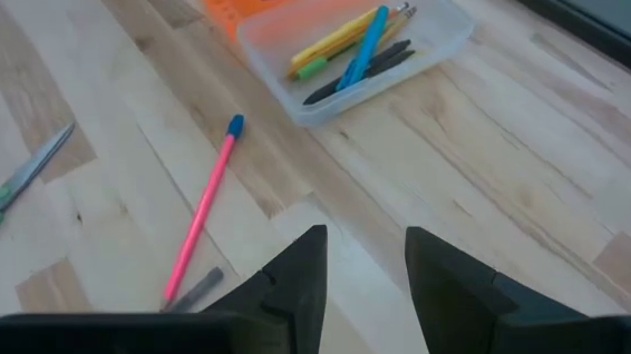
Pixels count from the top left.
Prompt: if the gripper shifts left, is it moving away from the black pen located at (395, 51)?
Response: yes

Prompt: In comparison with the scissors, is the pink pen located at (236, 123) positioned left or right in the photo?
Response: right

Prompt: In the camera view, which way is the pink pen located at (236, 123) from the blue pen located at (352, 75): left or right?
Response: left

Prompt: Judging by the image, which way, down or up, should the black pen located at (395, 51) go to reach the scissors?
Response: down

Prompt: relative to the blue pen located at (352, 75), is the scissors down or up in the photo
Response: down

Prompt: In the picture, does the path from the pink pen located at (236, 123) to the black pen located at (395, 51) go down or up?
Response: up

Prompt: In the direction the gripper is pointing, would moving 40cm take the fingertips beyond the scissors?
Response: yes

